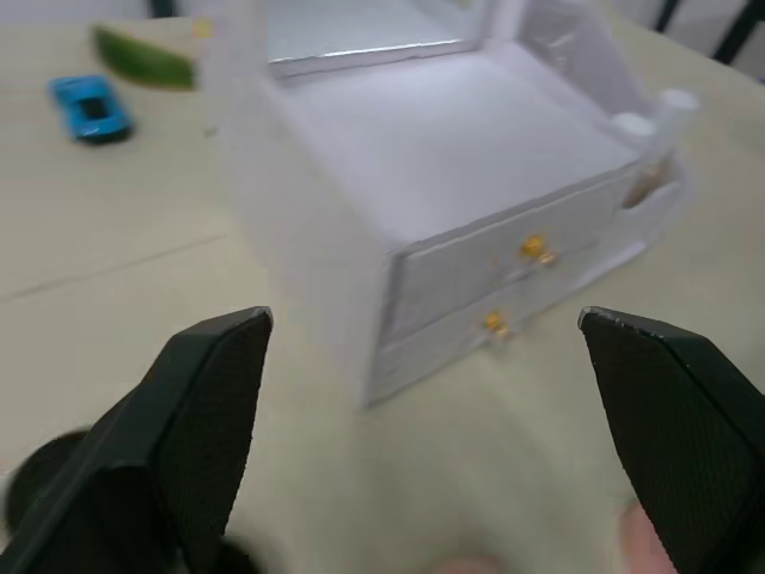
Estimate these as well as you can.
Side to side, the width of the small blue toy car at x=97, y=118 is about 2 inches.
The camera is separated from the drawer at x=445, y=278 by 8 inches.
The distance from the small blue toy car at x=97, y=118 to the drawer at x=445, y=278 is 13 inches.
